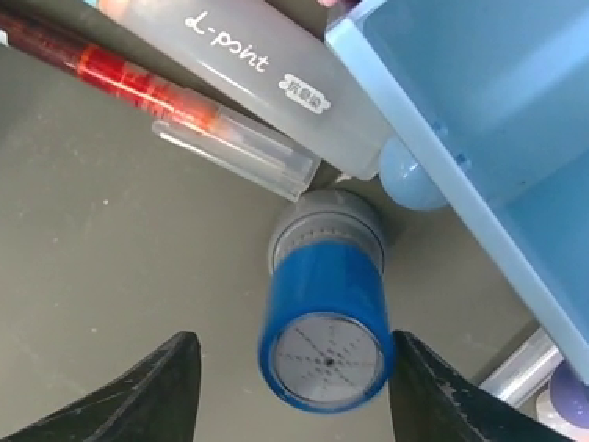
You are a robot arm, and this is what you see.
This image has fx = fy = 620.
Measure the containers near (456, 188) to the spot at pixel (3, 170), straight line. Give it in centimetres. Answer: 13.8 cm
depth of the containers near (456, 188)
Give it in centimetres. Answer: 9.3 cm
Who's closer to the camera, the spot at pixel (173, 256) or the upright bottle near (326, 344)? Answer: the upright bottle near (326, 344)
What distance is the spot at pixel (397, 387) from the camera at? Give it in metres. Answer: 0.128 m
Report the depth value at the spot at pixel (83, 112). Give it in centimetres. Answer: 17.1 cm
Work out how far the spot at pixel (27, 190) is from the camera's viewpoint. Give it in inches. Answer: 7.1 in
